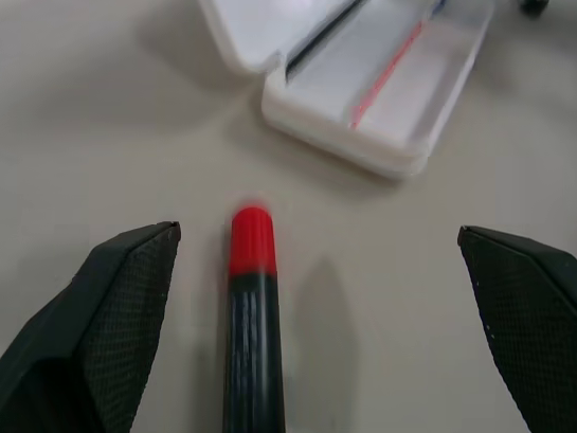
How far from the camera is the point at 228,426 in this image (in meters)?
0.12

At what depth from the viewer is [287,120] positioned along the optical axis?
197 millimetres

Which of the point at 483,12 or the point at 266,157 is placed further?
the point at 483,12

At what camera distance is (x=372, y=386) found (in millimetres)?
134

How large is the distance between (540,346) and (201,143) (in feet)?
0.52

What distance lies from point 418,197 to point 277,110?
76 millimetres

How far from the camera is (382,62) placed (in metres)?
0.24

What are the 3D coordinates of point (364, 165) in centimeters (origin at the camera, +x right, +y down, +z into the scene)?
(3.5, -2.3, 19.1)

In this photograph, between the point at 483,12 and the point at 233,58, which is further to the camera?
the point at 483,12

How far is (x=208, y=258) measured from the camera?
0.16 metres

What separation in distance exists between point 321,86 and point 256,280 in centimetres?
12.2

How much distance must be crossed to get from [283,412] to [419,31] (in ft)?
0.81

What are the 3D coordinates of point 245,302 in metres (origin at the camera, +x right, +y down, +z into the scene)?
(-0.014, 0.029, 0.140)

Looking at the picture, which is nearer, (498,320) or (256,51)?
(498,320)

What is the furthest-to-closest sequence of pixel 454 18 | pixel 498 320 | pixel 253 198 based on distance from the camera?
pixel 454 18 > pixel 253 198 > pixel 498 320

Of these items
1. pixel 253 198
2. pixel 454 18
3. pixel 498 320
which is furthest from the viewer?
pixel 454 18

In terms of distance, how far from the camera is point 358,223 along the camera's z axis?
0.17 meters

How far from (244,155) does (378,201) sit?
6.4cm

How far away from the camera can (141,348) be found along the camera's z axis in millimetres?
78

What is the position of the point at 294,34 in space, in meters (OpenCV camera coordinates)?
(0.003, -0.094, 0.213)

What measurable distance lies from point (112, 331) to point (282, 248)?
102 millimetres

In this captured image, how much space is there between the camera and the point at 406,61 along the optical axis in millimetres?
245

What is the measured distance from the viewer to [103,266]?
0.07 meters
